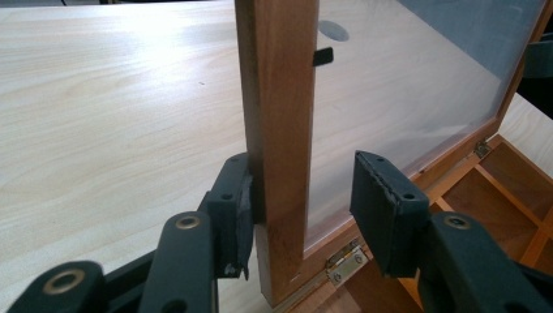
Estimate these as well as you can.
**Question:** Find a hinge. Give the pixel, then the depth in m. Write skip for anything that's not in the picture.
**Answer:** column 346, row 260, 0.133 m

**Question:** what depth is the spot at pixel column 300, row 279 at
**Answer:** Approx. 0.116 m.

